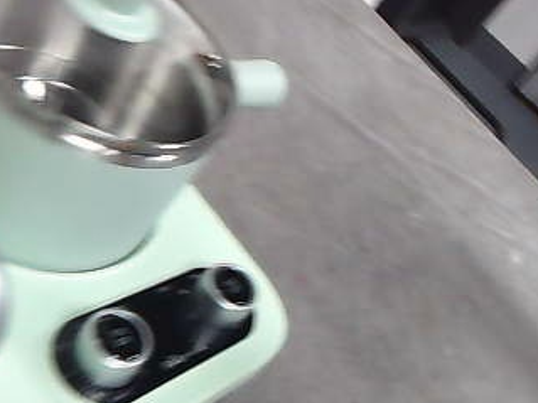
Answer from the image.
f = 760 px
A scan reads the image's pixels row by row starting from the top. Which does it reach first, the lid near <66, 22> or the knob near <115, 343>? The lid
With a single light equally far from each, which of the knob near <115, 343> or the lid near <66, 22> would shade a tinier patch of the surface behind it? The knob
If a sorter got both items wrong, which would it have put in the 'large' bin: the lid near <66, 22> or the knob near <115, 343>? The knob
